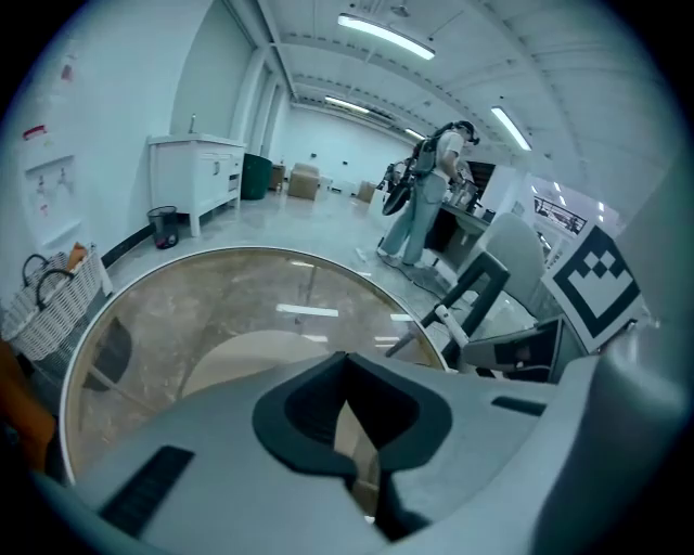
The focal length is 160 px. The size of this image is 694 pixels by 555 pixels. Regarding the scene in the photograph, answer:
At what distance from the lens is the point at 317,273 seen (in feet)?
1.44

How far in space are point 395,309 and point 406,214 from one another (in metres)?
1.46

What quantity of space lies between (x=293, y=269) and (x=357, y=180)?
5.83 metres

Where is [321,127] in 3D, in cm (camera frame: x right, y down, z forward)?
(-73.0, -462.5, 412.7)

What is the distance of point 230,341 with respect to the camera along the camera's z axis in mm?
394

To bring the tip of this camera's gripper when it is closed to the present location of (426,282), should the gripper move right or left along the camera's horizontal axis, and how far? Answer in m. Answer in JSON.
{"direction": "right", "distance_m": 0.814}

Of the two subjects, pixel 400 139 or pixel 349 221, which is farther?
pixel 400 139

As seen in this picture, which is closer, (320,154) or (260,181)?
(260,181)

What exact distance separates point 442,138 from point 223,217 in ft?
7.45

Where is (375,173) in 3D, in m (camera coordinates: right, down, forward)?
(1.076, -3.473, 5.134)

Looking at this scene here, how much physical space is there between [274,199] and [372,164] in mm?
4098

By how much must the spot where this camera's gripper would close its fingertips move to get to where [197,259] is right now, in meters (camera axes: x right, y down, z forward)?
(-0.333, -0.085, 0.182)

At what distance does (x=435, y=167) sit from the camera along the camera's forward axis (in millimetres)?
1184

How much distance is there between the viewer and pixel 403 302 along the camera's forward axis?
1.16m

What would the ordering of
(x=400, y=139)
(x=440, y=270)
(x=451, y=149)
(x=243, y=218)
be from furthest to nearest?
1. (x=400, y=139)
2. (x=440, y=270)
3. (x=243, y=218)
4. (x=451, y=149)

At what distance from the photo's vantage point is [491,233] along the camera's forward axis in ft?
1.36

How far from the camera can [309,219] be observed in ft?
6.90

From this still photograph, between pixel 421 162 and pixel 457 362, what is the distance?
1.59m

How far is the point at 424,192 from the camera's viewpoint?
1.29 m

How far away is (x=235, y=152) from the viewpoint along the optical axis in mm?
1299

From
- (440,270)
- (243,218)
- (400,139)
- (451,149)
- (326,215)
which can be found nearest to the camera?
(451,149)

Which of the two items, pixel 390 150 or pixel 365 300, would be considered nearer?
pixel 365 300

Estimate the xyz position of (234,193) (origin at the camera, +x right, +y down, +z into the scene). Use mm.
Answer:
(-1290, -945, 1604)

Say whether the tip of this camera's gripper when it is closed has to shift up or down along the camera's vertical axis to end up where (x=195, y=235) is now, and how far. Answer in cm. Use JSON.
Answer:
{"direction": "up", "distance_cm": 36.8}

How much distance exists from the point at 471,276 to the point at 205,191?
5.774 ft

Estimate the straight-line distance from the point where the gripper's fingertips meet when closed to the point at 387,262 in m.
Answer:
1.61

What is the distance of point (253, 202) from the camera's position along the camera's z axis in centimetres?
213.6
